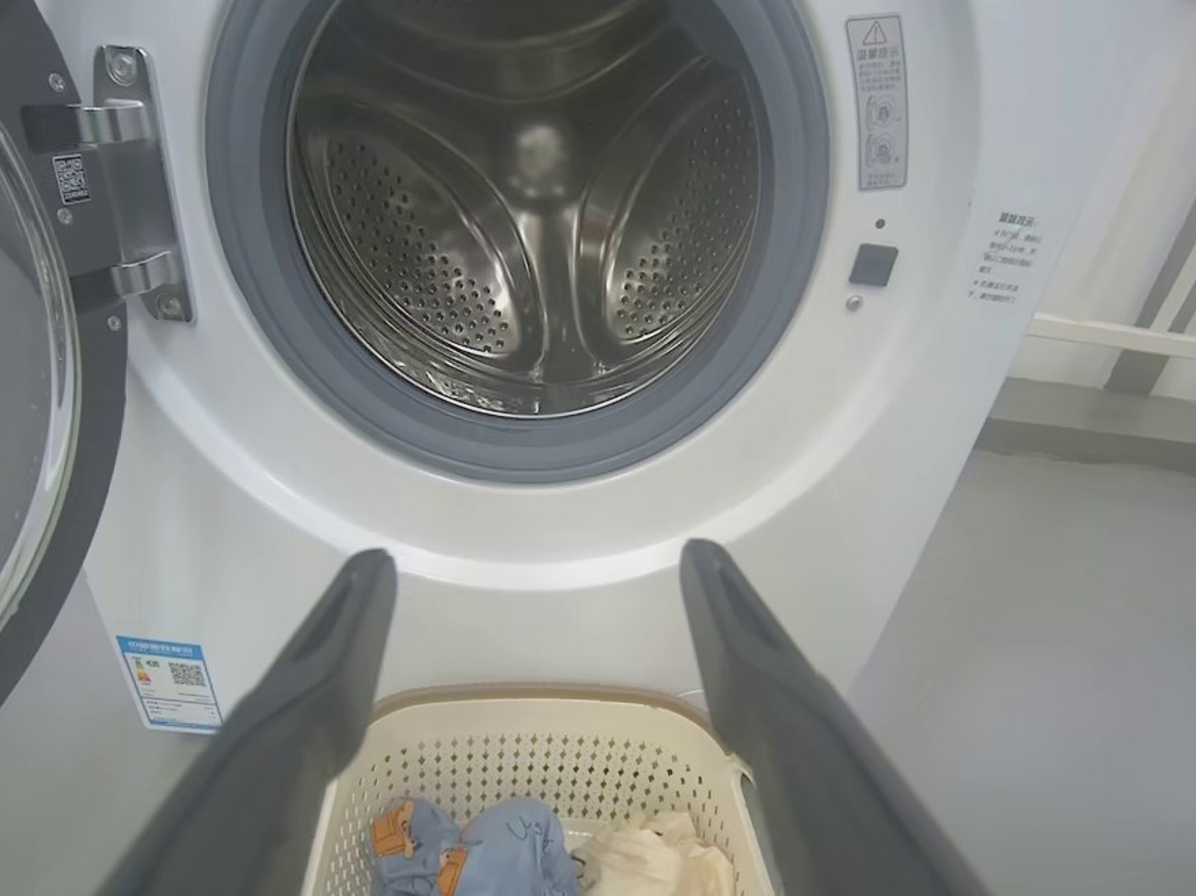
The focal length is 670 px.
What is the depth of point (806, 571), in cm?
46.4
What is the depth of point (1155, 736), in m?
0.725
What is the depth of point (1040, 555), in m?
1.008
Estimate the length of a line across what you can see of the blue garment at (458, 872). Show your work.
Real size ≈ 14.1 cm
Opposite edges: (374, 872), (574, 872)
Apparent size = 574 − 374 = 200 px
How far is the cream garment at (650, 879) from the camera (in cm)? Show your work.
Real size ≈ 10.4 cm
Opposite edges: (580, 879), (732, 879)
Apparent size = 732 − 580 = 152 px
Depth = focal length × real size ÷ apparent size = 670 × 10.4 ÷ 152 = 45.8 cm
